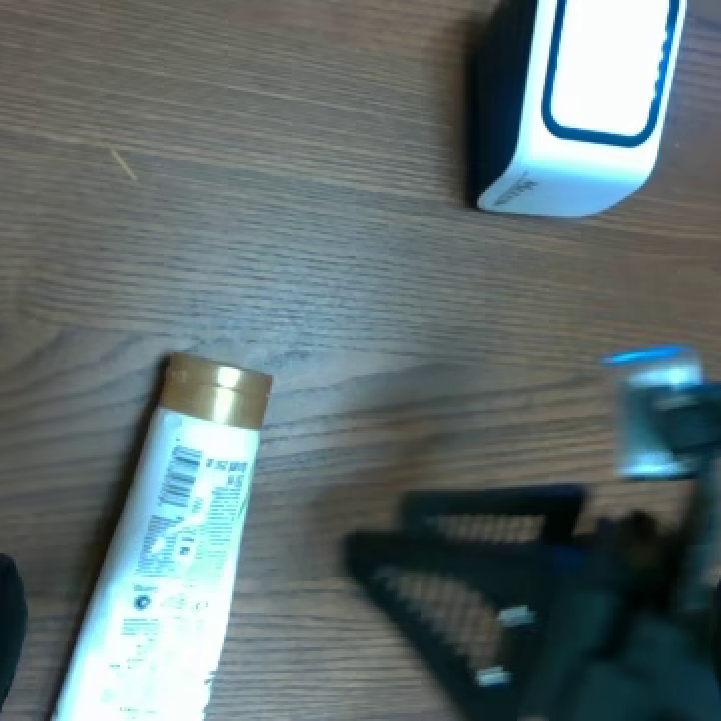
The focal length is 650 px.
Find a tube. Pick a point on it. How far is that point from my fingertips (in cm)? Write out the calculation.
Where the fingertips would meet: at (352, 593), depth ≈ 9.5 cm
Tube: at (153, 629), depth ≈ 28.5 cm
Forward = object depth − fingertip depth = 28.5 − 9.5 = 19.0 cm
Right of the fingertips ≈ -9.0 cm
Down from the fingertips ≈ 8.3 cm
Distance = √(forward² + right² + down²) = √(19.0² + (-9.0)² + 8.3²) = 22.6 cm
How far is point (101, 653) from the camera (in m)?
0.280
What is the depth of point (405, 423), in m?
0.364
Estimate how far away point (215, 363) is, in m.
0.296
